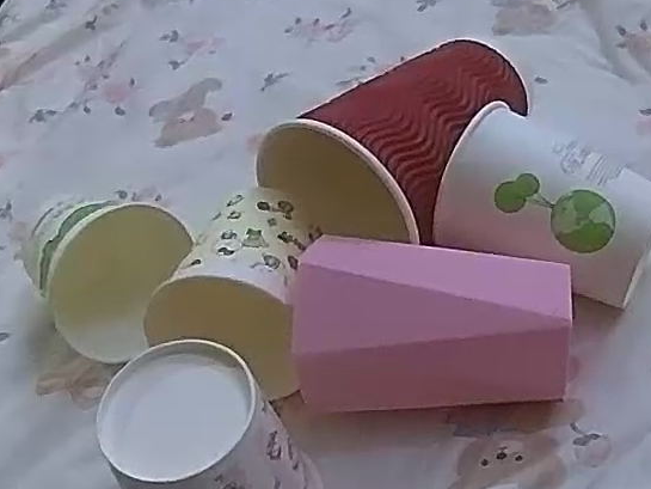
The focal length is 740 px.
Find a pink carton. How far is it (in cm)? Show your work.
Pixel: (399, 325)
Edge pixels: (293, 323), (570, 330)
Apparent size = √((570 - 293)² + (330 - 323)²) = 277 px
Real size ≈ 9.4 cm
Depth = focal length · real size / apparent size = 740 · 9.4 / 277 = 25.1 cm
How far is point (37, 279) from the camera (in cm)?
30.7
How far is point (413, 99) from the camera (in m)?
0.300
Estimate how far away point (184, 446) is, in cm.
20.8
